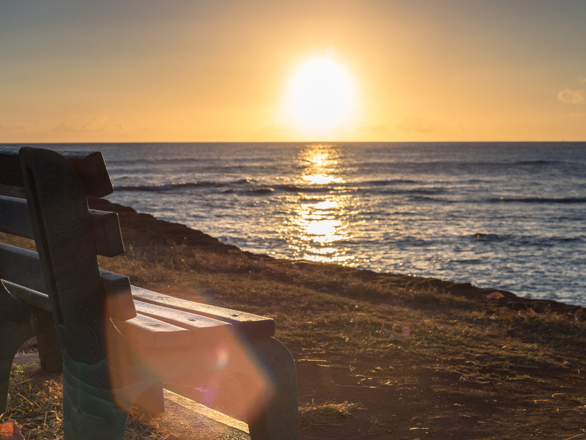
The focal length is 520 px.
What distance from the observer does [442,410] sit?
344 centimetres

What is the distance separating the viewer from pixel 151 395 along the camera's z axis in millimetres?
2670

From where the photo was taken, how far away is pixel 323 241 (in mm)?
15668

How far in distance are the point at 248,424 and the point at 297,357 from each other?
2.10m

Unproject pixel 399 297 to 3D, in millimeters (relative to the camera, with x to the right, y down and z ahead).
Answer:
(1505, 1092, 7392)

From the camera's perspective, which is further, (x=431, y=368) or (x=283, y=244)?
(x=283, y=244)

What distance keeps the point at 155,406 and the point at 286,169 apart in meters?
60.7

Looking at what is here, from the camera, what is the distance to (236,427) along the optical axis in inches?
102

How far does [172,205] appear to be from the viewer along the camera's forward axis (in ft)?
90.6

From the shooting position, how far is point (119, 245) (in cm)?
160

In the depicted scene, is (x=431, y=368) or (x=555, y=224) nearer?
(x=431, y=368)

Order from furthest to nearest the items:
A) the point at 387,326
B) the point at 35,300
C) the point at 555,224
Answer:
the point at 555,224
the point at 387,326
the point at 35,300

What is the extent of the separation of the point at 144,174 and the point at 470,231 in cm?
4238

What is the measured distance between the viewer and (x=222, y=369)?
1932 mm

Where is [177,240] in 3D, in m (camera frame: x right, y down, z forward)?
(-2.56, 0.46, 11.41)

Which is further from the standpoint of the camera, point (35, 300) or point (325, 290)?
point (325, 290)

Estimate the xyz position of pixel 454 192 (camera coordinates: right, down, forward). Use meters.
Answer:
(11.09, -1.91, 35.94)

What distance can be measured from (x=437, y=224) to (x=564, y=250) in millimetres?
5846

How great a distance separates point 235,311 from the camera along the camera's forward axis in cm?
212

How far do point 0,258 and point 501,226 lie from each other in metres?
19.0

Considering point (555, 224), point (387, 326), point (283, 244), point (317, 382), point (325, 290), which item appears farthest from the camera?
point (555, 224)

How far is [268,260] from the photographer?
397 inches

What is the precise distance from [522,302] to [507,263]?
4.93 m
